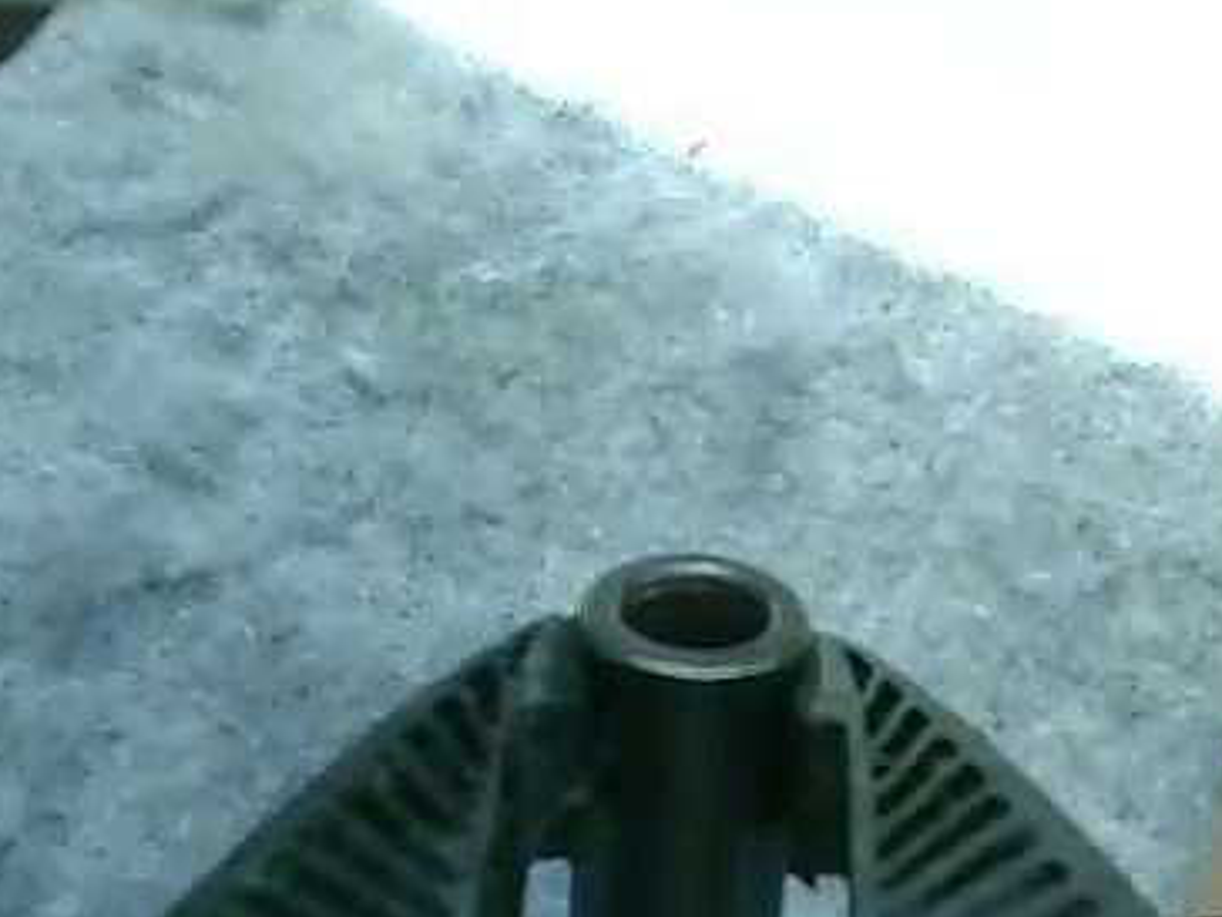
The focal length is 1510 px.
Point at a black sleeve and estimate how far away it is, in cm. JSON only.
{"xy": [679, 744], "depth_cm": 10.6}
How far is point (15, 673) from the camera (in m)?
0.19
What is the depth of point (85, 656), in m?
0.19
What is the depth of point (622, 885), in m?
0.11
